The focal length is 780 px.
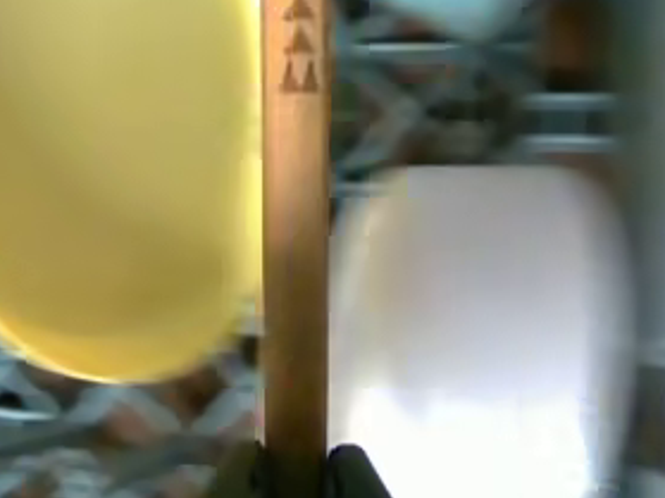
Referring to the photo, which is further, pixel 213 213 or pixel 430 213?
pixel 213 213

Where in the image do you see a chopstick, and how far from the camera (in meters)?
(294, 137), 0.086 meters

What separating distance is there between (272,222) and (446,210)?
0.341 feet

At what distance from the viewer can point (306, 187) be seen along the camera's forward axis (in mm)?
87

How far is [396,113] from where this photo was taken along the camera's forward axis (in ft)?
0.971

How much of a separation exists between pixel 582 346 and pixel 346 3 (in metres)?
0.189

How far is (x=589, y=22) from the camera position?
0.289 m

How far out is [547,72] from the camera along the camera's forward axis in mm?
292

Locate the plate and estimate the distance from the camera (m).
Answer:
(46, 89), 0.196 m

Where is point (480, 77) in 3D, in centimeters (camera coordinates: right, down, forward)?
(5.6, -6.5, 29.3)

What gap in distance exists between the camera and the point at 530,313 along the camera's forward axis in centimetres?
16.9

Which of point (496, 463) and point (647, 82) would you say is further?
point (647, 82)

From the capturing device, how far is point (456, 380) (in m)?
0.170

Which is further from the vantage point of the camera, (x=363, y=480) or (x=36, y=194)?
(x=36, y=194)

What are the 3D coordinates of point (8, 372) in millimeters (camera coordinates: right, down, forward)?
(-136, 51, 320)

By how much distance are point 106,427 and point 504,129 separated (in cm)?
19.5

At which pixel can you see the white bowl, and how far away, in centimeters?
(487, 372), 16.9 centimeters

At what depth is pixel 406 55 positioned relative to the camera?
296 mm

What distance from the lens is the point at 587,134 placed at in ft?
0.941

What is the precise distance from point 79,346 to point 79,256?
0.024 meters
